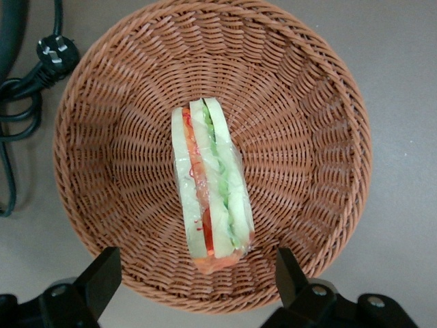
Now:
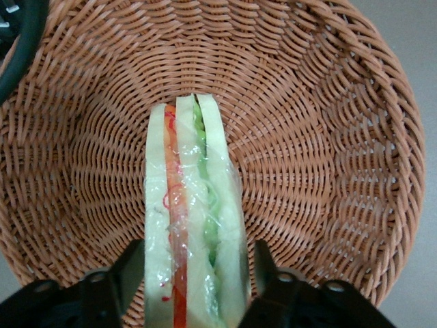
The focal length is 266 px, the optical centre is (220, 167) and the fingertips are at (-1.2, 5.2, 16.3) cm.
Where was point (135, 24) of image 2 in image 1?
[154, 51]
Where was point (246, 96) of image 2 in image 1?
[240, 96]
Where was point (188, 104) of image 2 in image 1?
[198, 106]
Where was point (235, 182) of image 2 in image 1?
[237, 156]
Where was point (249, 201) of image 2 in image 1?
[250, 175]
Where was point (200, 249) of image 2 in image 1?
[217, 198]
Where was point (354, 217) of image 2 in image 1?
[328, 179]
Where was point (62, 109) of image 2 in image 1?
[104, 118]
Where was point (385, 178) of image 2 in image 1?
[345, 146]
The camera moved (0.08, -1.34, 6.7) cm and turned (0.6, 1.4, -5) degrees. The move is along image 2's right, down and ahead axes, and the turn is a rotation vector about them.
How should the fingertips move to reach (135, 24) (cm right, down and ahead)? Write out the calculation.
Same point in image 1: (154, 51)
Lens distortion: small
Without the rotation = (154, 51) rotated by (-0.6, -1.4, 5) degrees = (158, 48)
Parallax in y = 48 − 24 = 24 px
Pixels from centre = 48 − 167 = -119 px
Depth = (focal length × move down − pixels from centre × move ahead) / parallax = (266 × (-1.34) − (-119) × 6.7) / 24 = (-356.44 − (-797.3)) / 24 = 440.86 / 24 = 18.4 cm
Right of the camera = (x − centre x) × depth / focal length = (135 − 220) × 18.4 / 266 = -5.9 cm
Down from the camera = (y − centre y) × depth / focal length = (24 − 167) × 18.4 / 266 = -9.9 cm
Offset = (right, down, depth) − fingertips = (-5.9, -9.9, 18.4) − (-1.2, 5.2, 16.3) = (-4.7, -15.1, 2.1) cm
Would the fingertips close on that exact spot? no
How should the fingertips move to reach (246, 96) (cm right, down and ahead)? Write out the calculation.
Same point in image 1: (240, 96)
Lens distortion: small
Without the rotation = (240, 96) rotated by (-0.6, -1.4, 5) degrees = (239, 101)
Parallax in x = 239 − 246 = -7 px, too small to triangulate
Depth by eye ≈ 20.0 cm
Right of the camera = (x − centre x) × depth / focal length = (246 − 220) × 20.0 / 266 = 2.0 cm
Down from the camera = (y − centre y) × depth / focal length = (96 − 167) × 20.0 / 266 = -5.3 cm
Offset = (right, down, depth) − fingertips = (2.0, -5.3, 20.0) − (-1.2, 5.2, 16.3) = (3.2, -10.5, 3.7) cm
Would the fingertips close on that exact spot? no
